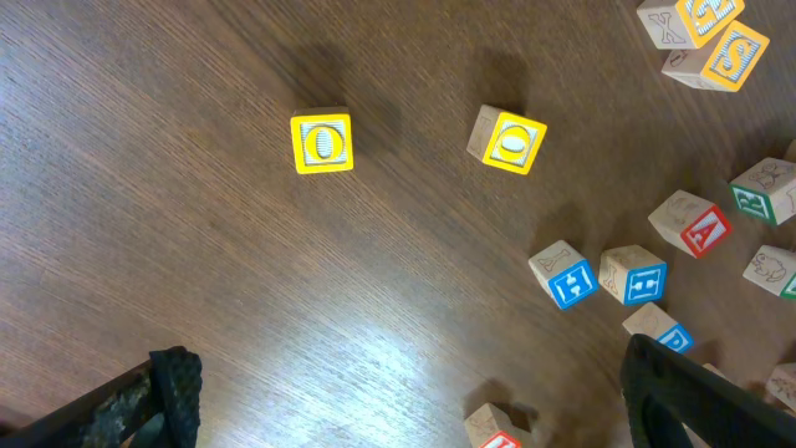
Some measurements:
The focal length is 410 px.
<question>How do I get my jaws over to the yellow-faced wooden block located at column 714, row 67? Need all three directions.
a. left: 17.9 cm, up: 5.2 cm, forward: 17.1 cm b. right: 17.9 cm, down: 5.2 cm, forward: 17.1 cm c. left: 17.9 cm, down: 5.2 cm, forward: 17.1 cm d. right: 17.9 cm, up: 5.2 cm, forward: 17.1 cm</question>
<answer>d. right: 17.9 cm, up: 5.2 cm, forward: 17.1 cm</answer>
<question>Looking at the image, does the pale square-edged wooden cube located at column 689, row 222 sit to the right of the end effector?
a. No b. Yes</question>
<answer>b. Yes</answer>
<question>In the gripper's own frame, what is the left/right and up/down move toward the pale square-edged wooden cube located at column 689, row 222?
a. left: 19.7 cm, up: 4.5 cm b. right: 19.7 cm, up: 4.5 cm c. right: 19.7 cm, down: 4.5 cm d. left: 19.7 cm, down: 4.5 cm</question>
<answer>c. right: 19.7 cm, down: 4.5 cm</answer>
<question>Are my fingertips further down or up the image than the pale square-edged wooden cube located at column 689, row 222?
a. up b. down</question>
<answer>b. down</answer>
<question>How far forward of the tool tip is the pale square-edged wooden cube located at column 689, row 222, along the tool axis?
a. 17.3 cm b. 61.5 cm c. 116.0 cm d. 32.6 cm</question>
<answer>a. 17.3 cm</answer>
